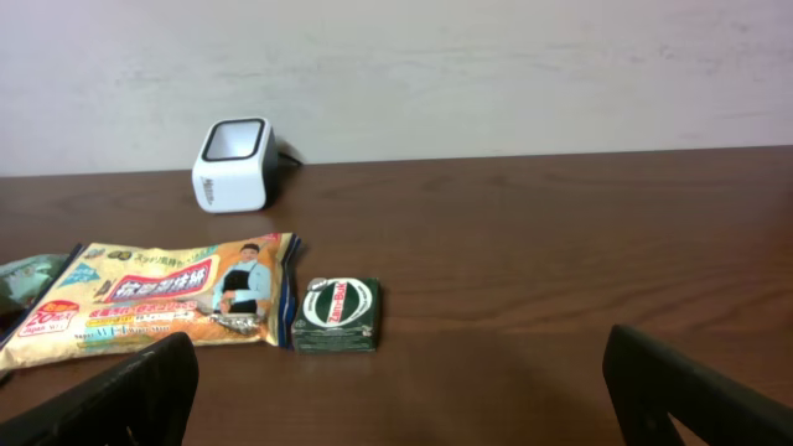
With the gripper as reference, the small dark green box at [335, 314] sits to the left.
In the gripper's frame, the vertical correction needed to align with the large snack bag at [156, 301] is 11.5cm down.
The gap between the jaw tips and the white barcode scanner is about 44.3cm.
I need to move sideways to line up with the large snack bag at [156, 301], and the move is 18.5cm left.
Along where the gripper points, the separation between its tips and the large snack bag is 18.4cm.
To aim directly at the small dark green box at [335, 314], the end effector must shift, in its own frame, down.
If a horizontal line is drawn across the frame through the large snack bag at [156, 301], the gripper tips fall below it.
